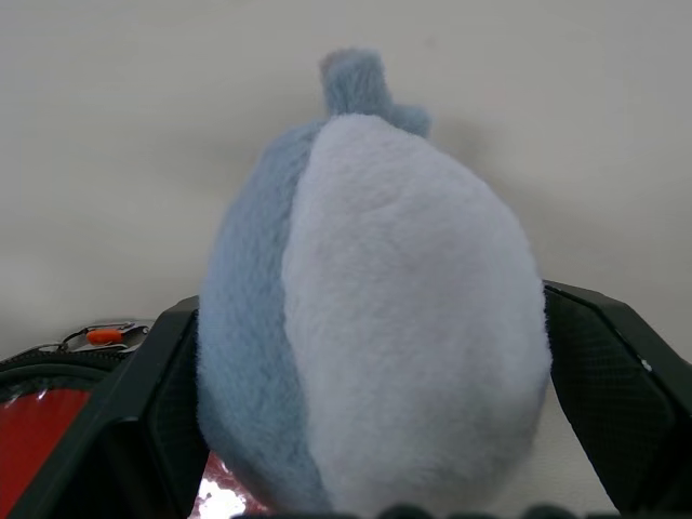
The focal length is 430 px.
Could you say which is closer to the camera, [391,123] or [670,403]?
[670,403]

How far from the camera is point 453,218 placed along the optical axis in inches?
2.67

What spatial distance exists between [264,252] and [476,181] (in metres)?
0.038

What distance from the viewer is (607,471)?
0.233 ft

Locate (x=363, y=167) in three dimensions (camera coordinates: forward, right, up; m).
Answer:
(0.069, 0.004, 0.015)

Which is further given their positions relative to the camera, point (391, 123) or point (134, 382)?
point (391, 123)

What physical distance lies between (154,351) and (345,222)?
0.037 m

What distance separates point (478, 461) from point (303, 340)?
3.4 cm

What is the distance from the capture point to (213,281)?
0.068 meters

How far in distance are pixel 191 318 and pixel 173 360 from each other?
0.036 ft

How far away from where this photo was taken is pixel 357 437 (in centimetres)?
6.2

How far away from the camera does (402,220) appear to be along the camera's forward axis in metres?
0.066

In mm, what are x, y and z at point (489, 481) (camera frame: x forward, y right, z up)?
(68, 24, -36)

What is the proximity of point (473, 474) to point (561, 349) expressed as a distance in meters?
0.032

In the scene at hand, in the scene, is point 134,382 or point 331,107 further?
point 331,107

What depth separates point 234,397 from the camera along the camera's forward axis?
66 millimetres

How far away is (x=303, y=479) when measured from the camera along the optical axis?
0.065 m

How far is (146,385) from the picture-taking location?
0.061 metres

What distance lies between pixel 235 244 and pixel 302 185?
14 mm

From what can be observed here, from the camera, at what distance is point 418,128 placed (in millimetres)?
87

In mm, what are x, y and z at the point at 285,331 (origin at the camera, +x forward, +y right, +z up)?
(63, -8, -11)
